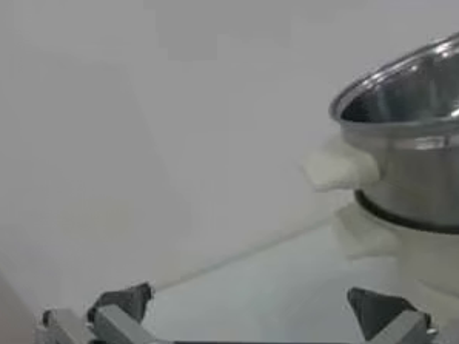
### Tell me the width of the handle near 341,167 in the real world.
0.044 metres

